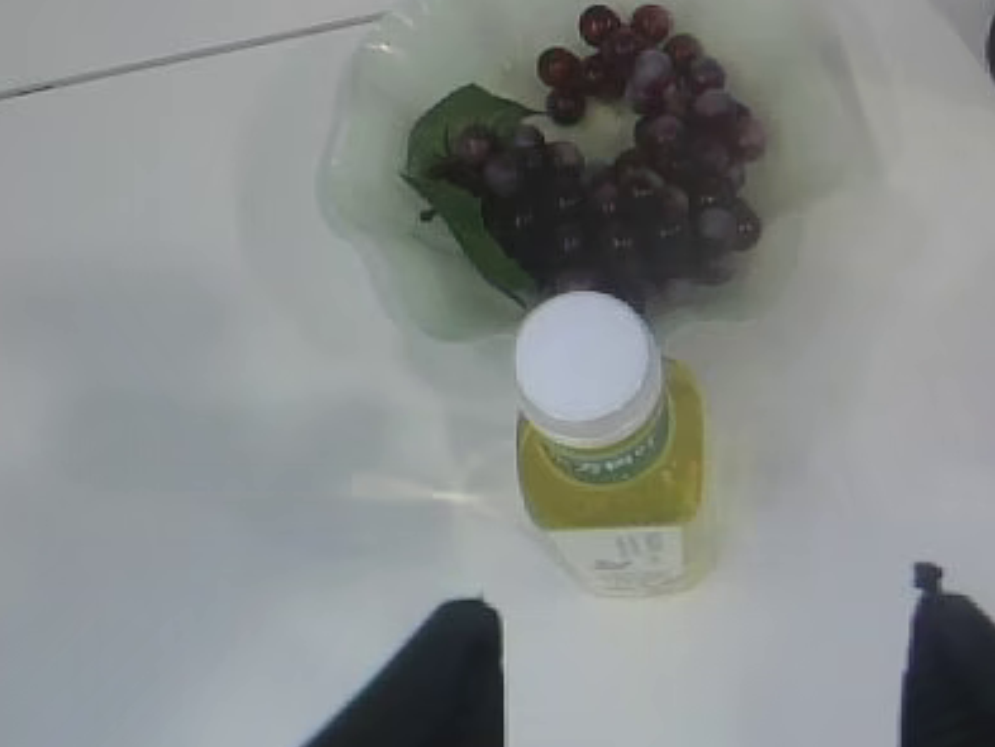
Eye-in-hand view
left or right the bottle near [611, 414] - Left.
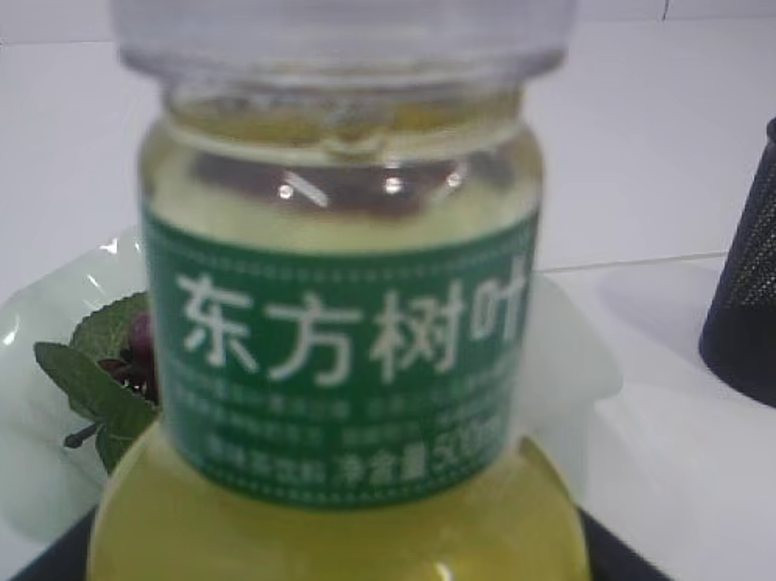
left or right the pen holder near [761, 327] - Right.
